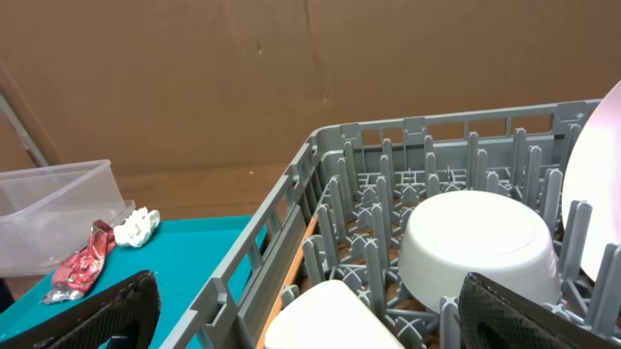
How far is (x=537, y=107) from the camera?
0.399 meters

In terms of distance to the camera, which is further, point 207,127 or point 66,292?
point 207,127

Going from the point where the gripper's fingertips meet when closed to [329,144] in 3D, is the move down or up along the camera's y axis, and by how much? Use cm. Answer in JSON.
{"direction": "up", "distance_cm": 7.9}

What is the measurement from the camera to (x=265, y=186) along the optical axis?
588 millimetres

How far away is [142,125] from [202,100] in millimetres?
181

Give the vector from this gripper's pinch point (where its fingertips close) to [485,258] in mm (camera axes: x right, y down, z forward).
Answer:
(117, 21, 111)

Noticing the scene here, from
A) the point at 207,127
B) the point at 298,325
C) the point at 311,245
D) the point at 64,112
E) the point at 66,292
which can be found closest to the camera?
the point at 298,325

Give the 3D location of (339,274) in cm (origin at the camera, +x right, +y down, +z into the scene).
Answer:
(3.3, 10.7, 33.1)

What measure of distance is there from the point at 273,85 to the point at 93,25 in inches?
15.68

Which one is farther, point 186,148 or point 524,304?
point 186,148

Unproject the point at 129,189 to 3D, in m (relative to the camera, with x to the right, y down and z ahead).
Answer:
(-0.404, 0.037, 0.709)

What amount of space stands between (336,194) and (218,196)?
0.284m

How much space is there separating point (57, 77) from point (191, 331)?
79.6 cm

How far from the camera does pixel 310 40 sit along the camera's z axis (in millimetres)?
551

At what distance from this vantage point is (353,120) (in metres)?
0.601

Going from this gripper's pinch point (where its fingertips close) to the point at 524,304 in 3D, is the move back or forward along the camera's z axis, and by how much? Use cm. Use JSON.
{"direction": "back", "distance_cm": 2.4}

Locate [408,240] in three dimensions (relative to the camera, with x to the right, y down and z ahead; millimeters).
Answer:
(79, 53, 245)

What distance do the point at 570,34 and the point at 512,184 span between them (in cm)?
26.8

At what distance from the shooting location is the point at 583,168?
278 mm

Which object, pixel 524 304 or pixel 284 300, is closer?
pixel 524 304

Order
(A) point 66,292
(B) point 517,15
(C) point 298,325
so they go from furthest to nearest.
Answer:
(B) point 517,15
(A) point 66,292
(C) point 298,325

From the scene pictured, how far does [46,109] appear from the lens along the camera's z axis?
77.8 cm

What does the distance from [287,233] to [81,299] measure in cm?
28.2

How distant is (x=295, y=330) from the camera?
6.80 inches

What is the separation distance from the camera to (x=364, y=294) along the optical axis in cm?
28.9

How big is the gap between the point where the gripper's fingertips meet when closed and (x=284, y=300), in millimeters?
138

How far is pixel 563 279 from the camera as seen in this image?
25.8cm
